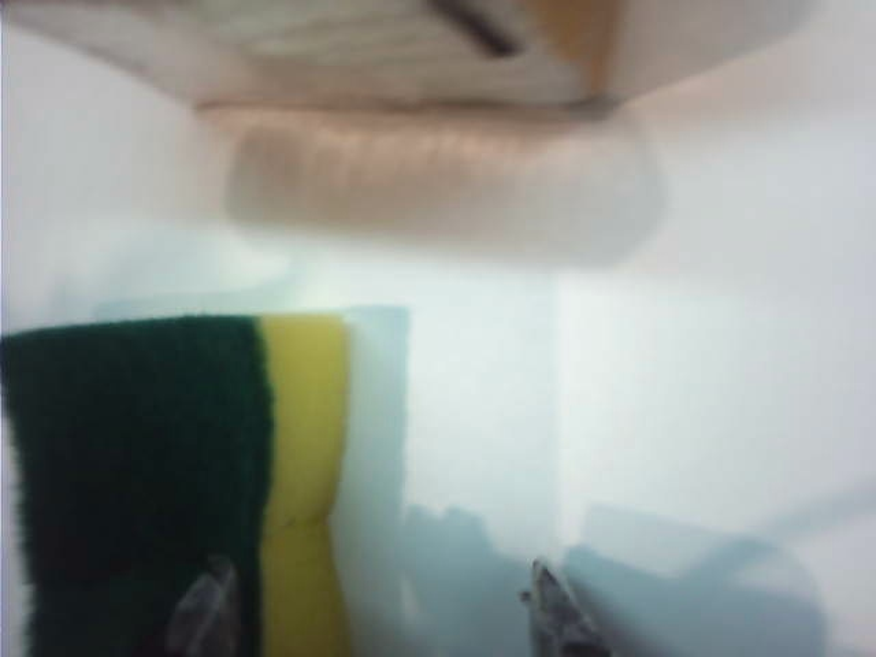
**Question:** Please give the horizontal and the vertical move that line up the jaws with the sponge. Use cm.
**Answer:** left 4.1, up 0.3

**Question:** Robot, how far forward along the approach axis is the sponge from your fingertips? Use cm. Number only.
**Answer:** 2.5

